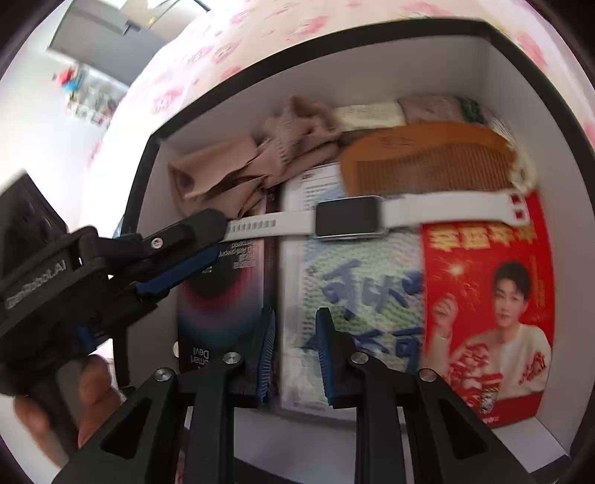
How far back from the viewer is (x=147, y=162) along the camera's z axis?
16.2 cm

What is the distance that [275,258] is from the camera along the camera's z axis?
152 mm

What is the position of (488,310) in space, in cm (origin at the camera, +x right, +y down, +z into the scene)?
(9.8, 2.8, 8.2)

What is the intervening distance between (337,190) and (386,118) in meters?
0.063

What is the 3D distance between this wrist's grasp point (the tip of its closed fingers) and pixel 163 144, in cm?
18.8

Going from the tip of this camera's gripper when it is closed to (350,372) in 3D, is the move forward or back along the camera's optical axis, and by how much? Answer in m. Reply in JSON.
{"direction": "back", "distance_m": 0.057}

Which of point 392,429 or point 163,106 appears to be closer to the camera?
point 392,429

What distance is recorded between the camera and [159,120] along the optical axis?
331 millimetres

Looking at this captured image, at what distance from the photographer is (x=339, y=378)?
0.070 m

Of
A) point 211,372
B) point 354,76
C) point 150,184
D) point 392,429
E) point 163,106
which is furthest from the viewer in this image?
point 163,106

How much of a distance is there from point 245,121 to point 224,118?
17 mm

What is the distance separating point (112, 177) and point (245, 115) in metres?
0.567

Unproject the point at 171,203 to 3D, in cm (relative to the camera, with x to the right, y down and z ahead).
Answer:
(-11.2, -4.7, 18.5)

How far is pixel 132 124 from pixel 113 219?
24.2 cm

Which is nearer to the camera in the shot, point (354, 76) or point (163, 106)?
point (354, 76)

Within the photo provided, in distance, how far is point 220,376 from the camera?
0.064 meters

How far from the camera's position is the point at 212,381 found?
0.062 meters

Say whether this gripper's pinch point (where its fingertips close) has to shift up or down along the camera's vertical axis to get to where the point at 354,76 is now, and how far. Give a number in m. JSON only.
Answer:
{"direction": "up", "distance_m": 0.150}

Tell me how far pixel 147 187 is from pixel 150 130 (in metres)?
0.297

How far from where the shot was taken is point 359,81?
11.4 cm

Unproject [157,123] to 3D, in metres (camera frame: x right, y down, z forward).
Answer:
(-0.266, -0.253, 0.330)

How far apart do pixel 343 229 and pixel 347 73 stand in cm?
10.1

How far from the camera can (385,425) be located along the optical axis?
45 mm

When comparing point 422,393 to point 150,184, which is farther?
point 150,184

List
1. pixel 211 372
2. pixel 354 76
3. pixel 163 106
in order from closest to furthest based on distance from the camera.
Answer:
pixel 211 372 < pixel 354 76 < pixel 163 106

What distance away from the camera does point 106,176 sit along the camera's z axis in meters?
0.499

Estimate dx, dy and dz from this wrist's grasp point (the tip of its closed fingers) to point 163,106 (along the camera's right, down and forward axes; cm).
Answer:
(-27.0, -34.0, 21.1)
